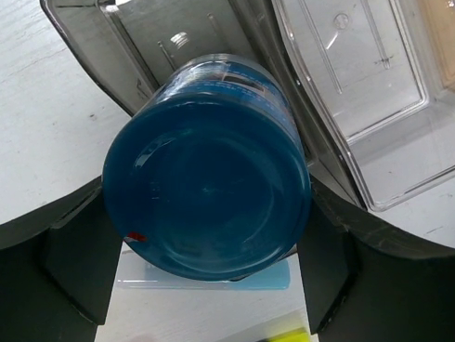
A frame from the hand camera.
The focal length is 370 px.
Q: Relative to the gripper, how far over to the left or right is the dark grey bin located at (x=83, y=30)?
A: 5.6 cm to the left
Q: What's the depth to the small blue round roll located at (x=207, y=177)?
A: Around 10.9 cm
Q: How far forward along the tool axis does the dark grey bin located at (x=83, y=30) sit relative to the gripper's fingertips?
A: Around 5.2 cm
